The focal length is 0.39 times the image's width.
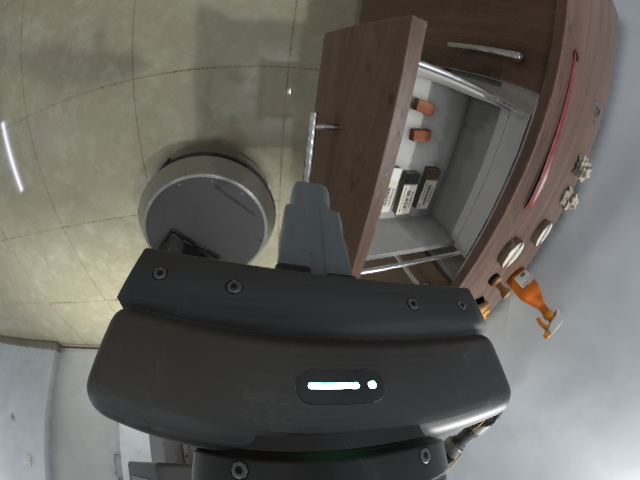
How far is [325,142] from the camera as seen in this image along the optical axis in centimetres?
37.0

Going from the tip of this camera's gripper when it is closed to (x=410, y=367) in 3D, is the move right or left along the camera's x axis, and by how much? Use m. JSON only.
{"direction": "right", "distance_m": 0.029}

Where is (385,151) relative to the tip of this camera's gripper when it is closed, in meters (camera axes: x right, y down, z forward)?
(0.072, -0.060, 0.077)

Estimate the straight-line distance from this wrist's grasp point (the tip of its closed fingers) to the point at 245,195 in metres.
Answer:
0.70

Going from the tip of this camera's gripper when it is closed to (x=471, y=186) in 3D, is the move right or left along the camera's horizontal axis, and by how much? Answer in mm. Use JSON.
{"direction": "right", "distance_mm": 353}

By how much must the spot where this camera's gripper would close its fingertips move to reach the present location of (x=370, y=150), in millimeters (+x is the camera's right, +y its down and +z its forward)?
(62, -70, 100)

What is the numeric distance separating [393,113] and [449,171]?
424 mm

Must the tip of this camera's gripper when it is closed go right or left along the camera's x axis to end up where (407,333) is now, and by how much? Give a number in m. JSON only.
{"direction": "right", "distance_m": 0.030}

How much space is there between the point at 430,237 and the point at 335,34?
0.47 meters

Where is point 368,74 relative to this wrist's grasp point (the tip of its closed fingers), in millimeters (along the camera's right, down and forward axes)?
(61, -155, 75)

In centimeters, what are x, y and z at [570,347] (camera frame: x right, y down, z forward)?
(78.5, 33.7, 42.9)

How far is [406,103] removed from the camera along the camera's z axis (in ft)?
0.65

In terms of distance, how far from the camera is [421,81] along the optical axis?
0.38 metres

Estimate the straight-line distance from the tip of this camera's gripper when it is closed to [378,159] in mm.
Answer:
124

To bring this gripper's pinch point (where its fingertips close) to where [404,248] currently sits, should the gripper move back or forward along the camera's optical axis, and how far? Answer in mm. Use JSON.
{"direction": "forward", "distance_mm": 354}

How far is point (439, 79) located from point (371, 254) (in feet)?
1.12

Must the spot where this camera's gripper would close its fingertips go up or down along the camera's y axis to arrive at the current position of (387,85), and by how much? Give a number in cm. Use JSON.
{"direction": "up", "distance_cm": 12.2}

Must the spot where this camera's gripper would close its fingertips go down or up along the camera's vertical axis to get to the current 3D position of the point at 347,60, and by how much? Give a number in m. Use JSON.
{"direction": "up", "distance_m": 0.207}

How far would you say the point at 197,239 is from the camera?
83.9cm

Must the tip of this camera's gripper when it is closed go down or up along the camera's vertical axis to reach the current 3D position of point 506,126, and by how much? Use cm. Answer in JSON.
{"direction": "up", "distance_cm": 20.1}
